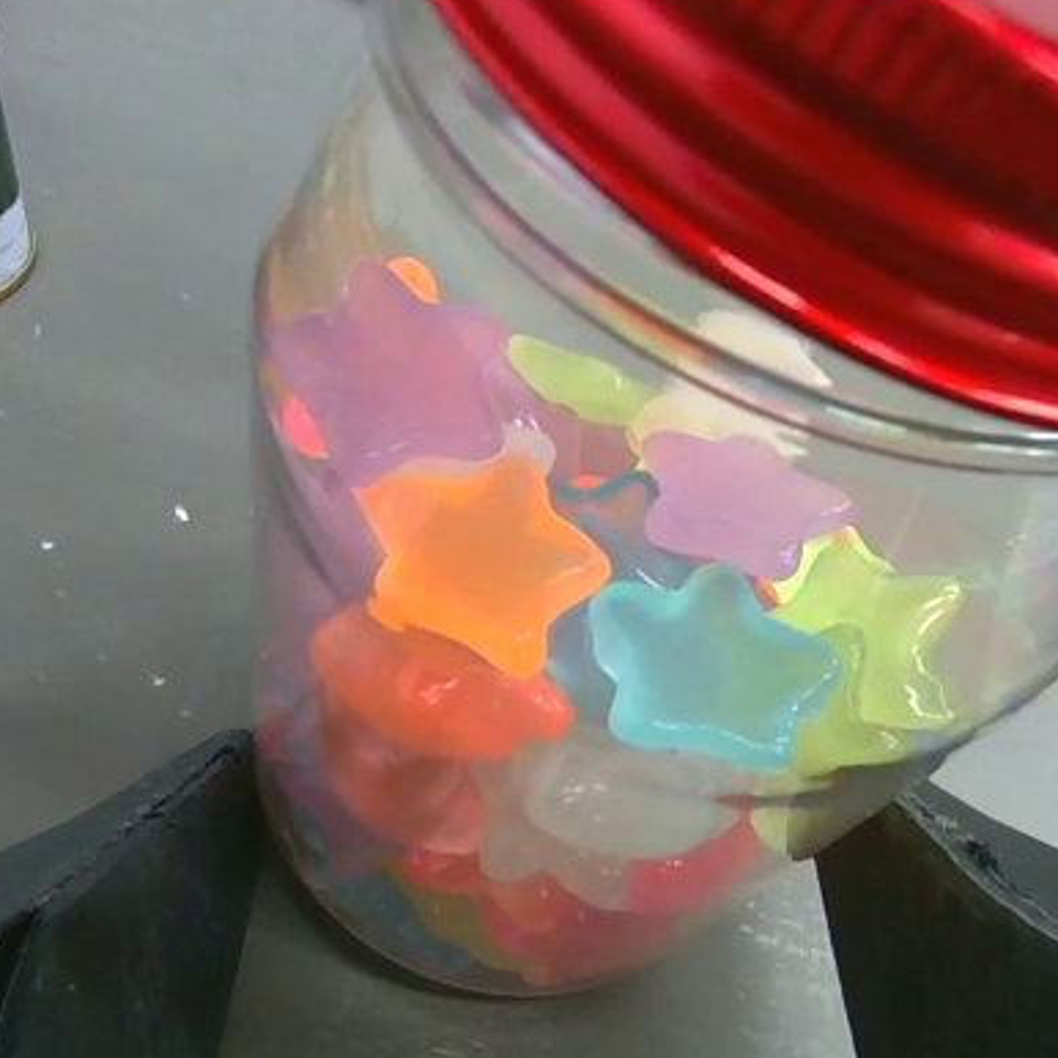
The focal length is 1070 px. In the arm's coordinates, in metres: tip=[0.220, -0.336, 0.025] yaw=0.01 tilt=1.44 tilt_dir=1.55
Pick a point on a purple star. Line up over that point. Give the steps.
Purple star: pixel (735, 502)
Where the gripper would land: (514, 800)
Error right in the image ≈ 0.001 m
Error up in the image ≈ -0.014 m (as if seen from straight overhead; perspective puts the point's pixel above the landing spot)
Image right, in the arm's axes = (cos(yaw), sin(yaw)) = (cos(0.01), sin(0.01)) = (1.000, 0.010)
Image up, in the arm's axes = (-sin(yaw), cos(yaw)) = (-0.010, 1.000)
Move = error right × image right + error up × image up = 0.001 × (1.000, 0.010) + (-0.014) × (-0.010, 1.000) = (0.001, -0.014) m
Goal = tip + move = (0.220, -0.336) + (0.001, -0.014) = (0.221, -0.350) m
Distance to move = √(0.001² + (-0.014)²) = 0.014 m
Lined up before moving (within 0.02 m)? 0.014 < 0.02, so yes
